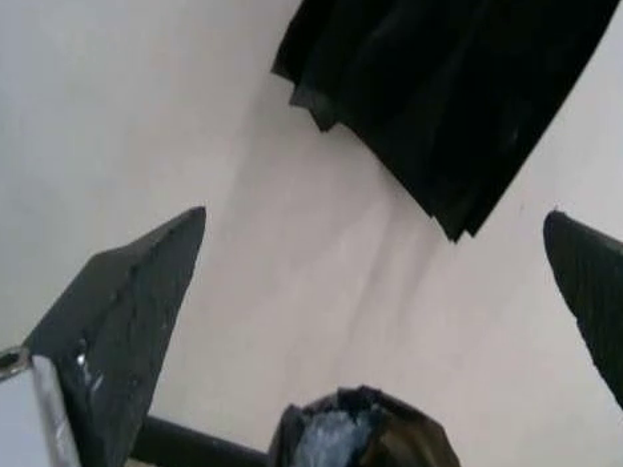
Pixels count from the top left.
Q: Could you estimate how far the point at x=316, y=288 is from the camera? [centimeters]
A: 51.6 centimeters
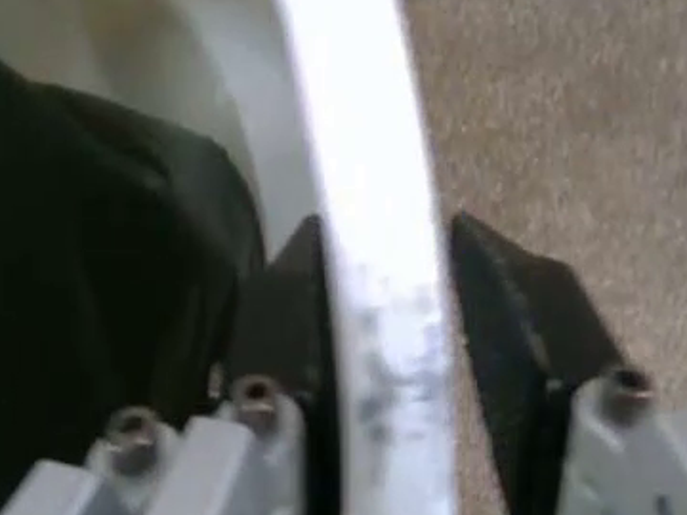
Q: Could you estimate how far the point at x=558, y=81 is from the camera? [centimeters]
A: 31.1 centimeters
